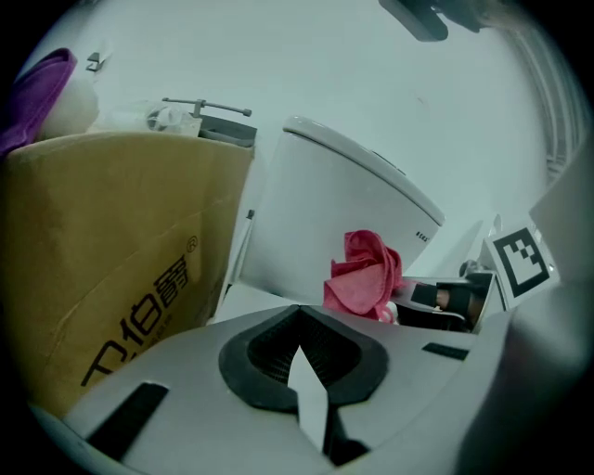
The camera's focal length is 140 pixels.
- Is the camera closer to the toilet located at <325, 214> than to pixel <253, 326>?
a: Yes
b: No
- b
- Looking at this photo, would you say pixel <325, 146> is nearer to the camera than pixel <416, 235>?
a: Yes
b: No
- a
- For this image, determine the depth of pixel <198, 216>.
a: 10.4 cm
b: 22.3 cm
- b
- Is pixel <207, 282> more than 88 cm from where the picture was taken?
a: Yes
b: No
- b
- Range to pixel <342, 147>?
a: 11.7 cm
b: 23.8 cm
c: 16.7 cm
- c
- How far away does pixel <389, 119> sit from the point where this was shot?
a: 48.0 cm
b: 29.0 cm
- b
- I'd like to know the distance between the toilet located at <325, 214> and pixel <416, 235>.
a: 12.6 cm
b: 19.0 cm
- b
